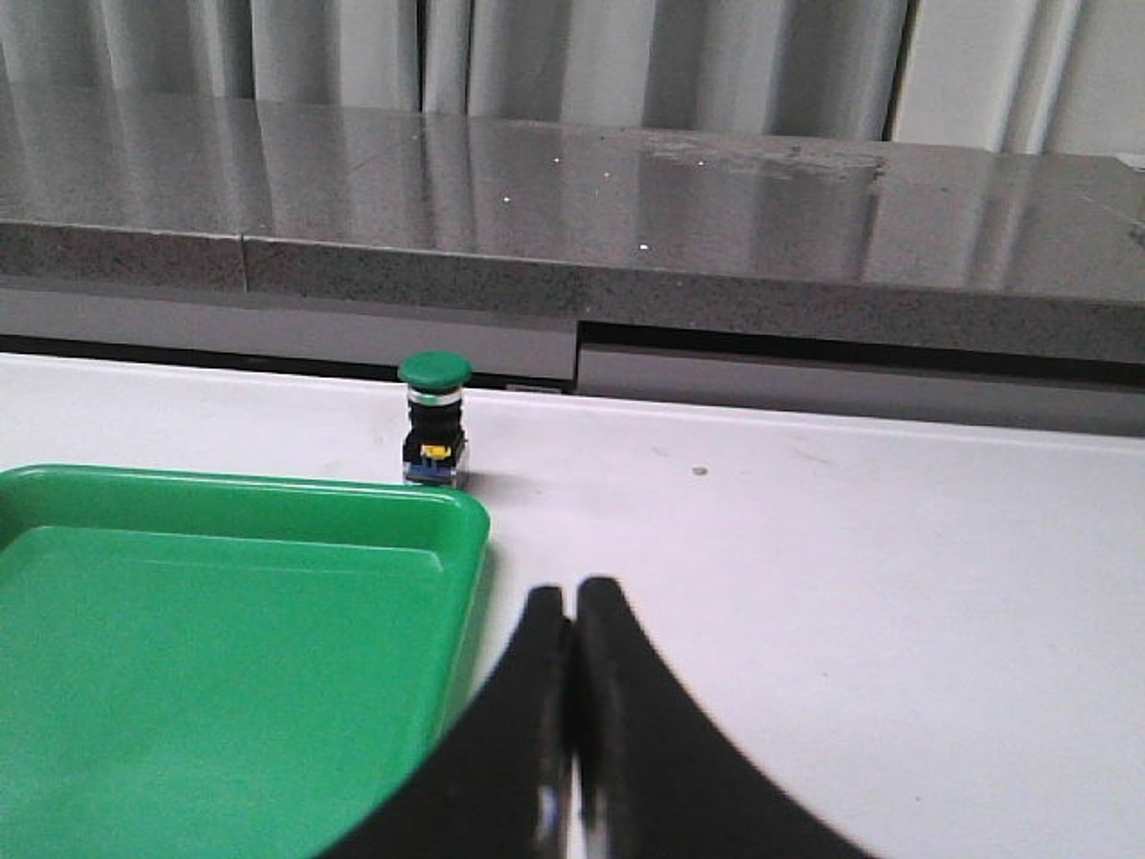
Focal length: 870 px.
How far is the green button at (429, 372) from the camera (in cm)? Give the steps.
Actual span ≈ 3.7 cm
Edge pixels: (399, 372), (471, 372)
Span in the image = 471 - 399 = 72 px
Distance from the camera = focal length * actual span / span in the image = 870 * 3.7 / 72 = 44.7 cm
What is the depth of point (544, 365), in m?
0.608
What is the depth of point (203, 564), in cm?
42.6
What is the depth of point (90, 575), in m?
0.416
